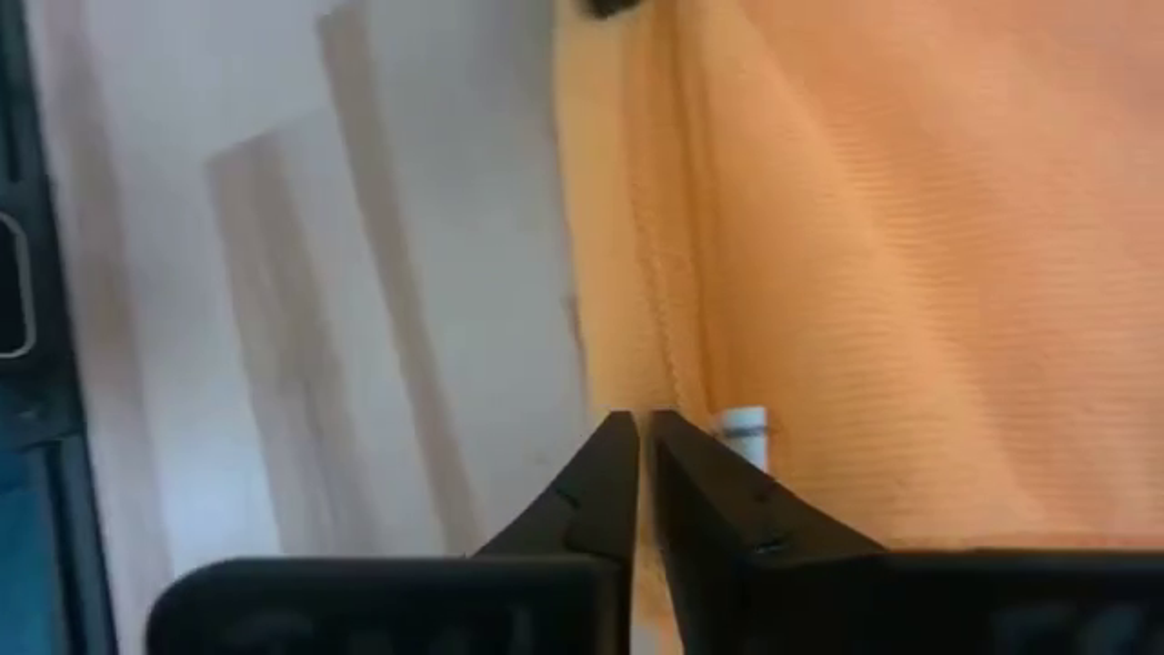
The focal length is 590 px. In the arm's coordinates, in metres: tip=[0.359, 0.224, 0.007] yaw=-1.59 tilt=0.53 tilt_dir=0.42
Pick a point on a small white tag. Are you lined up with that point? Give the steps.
Small white tag: pixel (744, 433)
Going straight down, the gripper lands at: (653, 425)
Offset right in the image ≈ 0.019 m
Offset up in the image ≈ -0.001 m
Image right, in the arm's axes = (cos(yaw), sin(yaw)) = (cos(-1.59), sin(-1.59)) = (-0.019, -1.000)
Image up, in the arm's axes = (-sin(yaw), cos(yaw)) = (1.000, -0.019)
Move = offset right × image right + offset up × image up = 0.019 × (-0.019, -1.000) + (-0.001) × (1.000, -0.019) = (-0.001, -0.019) m
Target = tip + move = (0.359, 0.224) + (-0.001, -0.019) = (0.358, 0.205) m
Length of the move = √((-0.001)² + (-0.019)²) = 0.019 m
Lined up (within 0.02 m)? 0.019 < 0.02, so yes
